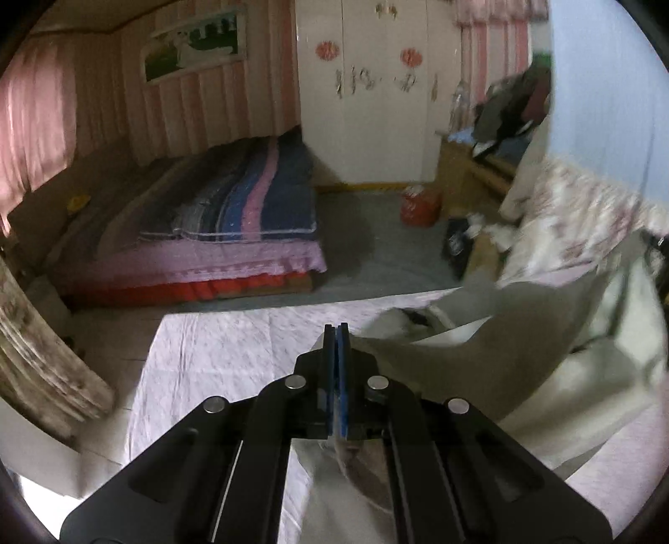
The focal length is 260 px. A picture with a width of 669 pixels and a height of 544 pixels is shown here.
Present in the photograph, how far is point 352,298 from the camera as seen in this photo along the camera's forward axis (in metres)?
1.35

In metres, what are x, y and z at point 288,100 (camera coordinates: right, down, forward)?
(-0.491, -1.769, 2.272)

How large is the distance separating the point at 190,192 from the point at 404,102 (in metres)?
1.91

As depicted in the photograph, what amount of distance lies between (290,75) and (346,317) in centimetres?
272.9

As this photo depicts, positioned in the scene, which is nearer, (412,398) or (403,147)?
(412,398)

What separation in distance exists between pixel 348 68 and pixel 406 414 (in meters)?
2.39

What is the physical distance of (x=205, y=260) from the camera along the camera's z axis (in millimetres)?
1098

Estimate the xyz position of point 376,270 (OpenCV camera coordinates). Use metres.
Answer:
(0.243, 0.010, 1.525)

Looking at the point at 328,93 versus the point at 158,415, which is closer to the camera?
the point at 158,415

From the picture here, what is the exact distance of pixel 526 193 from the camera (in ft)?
2.65

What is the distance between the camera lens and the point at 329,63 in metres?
1.67

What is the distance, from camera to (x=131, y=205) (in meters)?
1.28

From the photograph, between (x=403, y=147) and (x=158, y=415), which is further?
(x=403, y=147)

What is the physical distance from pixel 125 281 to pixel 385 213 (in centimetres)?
193.7

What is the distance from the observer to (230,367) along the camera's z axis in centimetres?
29.5

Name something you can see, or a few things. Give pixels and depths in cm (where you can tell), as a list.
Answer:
- red container (418,205): 181.9 cm
- white wardrobe (376,92): 185.6 cm
- low bed (218,226): 103.5 cm
- pink floral cloth (234,352): 31.2 cm
- large grey-beige garment (494,368)

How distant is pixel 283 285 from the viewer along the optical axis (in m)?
1.27

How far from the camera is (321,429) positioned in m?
0.07
